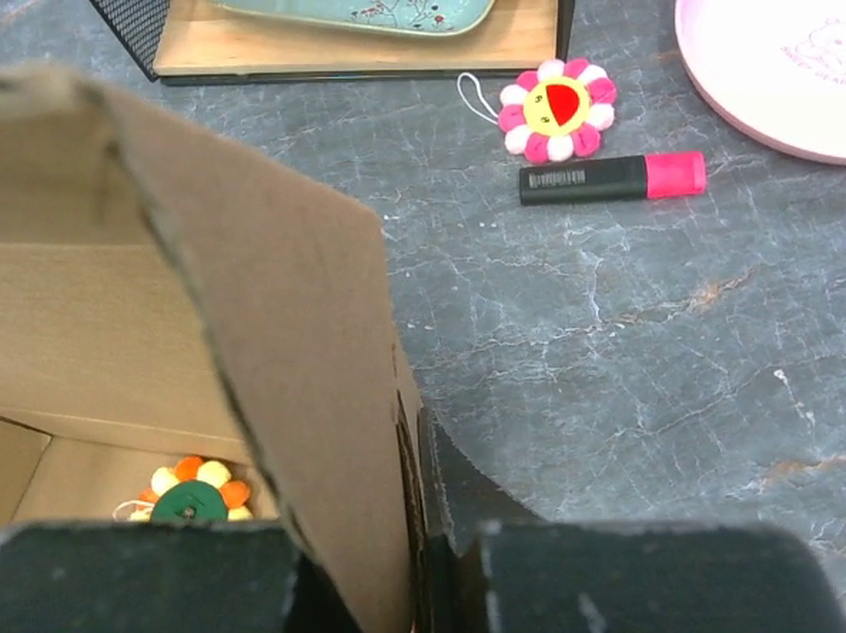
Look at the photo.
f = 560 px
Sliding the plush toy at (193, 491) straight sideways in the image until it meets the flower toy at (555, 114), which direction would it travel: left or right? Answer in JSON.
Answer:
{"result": "right"}
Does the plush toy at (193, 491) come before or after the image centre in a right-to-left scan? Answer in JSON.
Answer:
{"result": "after"}
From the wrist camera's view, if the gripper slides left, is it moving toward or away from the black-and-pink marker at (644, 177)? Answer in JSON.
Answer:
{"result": "away from"}
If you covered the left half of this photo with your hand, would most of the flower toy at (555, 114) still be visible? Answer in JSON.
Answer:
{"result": "yes"}
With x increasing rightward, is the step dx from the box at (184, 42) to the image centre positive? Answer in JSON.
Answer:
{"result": "yes"}
